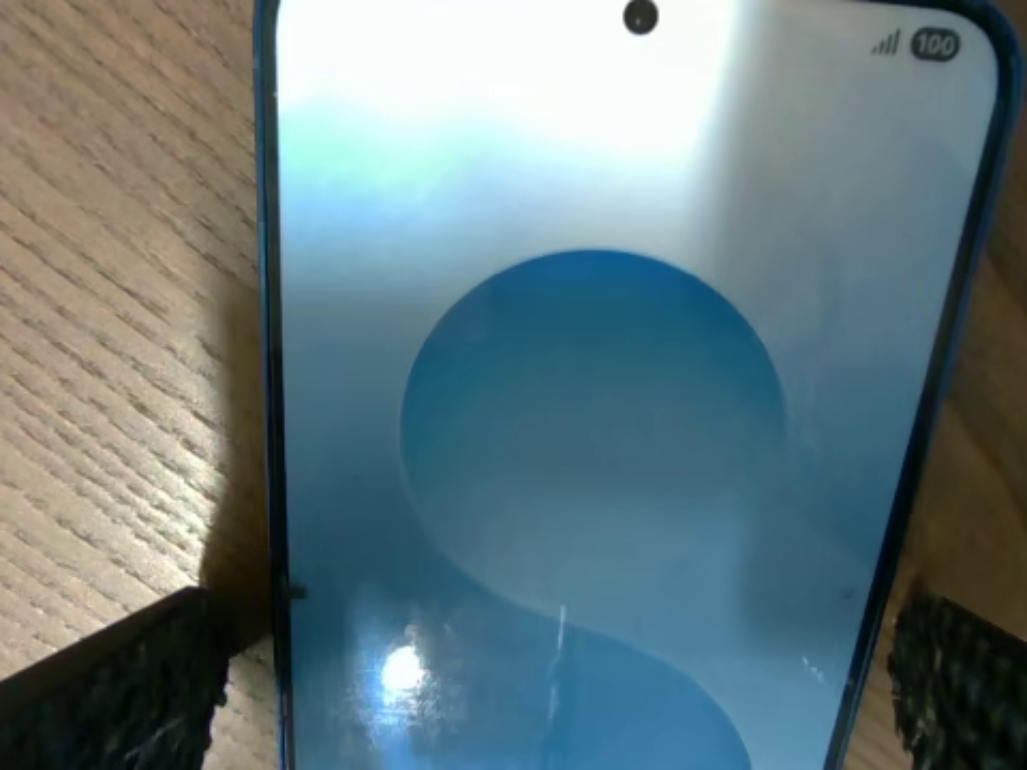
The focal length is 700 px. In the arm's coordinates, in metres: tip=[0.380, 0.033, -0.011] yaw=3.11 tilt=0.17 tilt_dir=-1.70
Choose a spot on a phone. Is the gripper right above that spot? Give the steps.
Phone: pixel (625, 206)
Spot straight below the gripper: (559, 630)
Gap right in the picture ≈ 0.007 m
Gap up in the picture ≈ 0.056 m
Picture right, in the arm's axes = (cos(yaw), sin(yaw)) = (cos(3.11), sin(3.11)) = (-1.000, 0.032)
Picture up, in the arm's axes = (-sin(yaw), cos(yaw)) = (-0.032, -1.000)
Move = gap right × picture right + gap up × picture up = 0.007 × (-1.000, 0.032) + 0.056 × (-0.032, -1.000) = (-0.009, -0.056) m
New position = tip + move = (0.380, 0.033) + (-0.009, -0.056) = (0.371, -0.023) m
Distance to move = √((-0.009)² + (-0.056)²) = 0.057 m
Lined up (within 0.02 m)? 0.057 ≥ 0.02, so no
